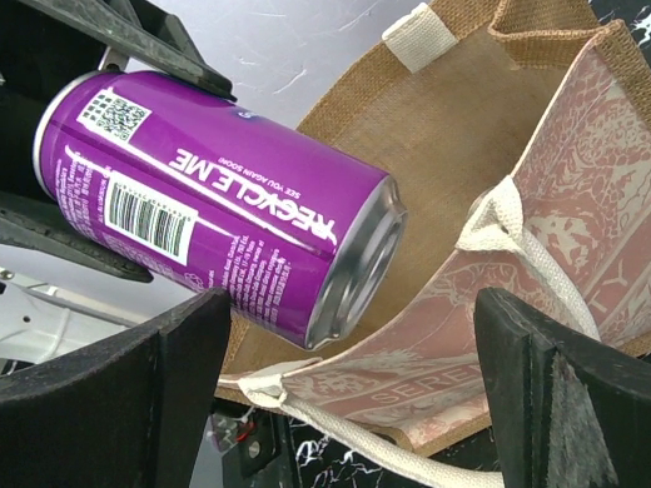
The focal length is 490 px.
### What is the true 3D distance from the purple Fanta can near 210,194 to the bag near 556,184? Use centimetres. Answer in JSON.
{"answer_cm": 16}

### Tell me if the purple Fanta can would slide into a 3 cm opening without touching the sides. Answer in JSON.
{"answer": false}

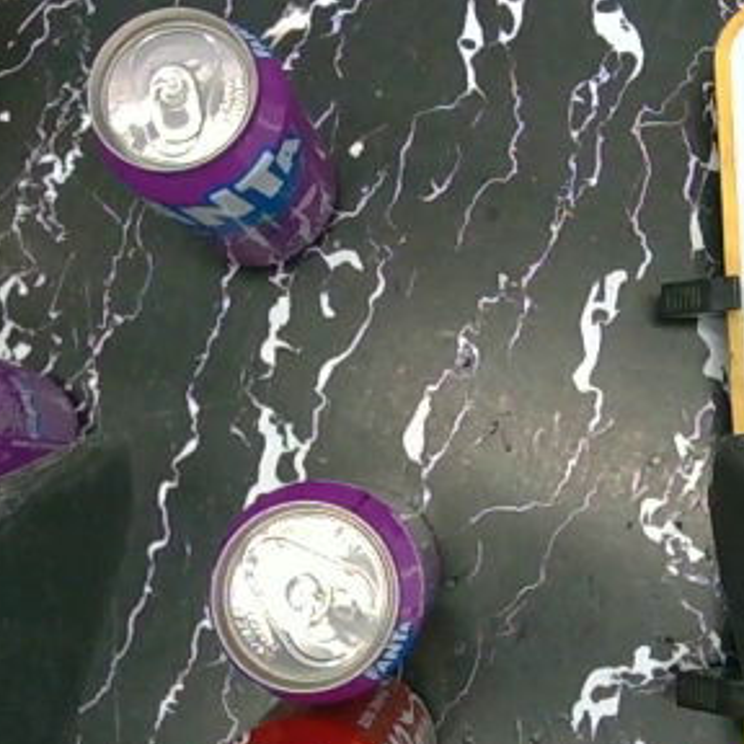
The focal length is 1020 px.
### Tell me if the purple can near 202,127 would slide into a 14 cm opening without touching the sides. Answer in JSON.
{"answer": true}

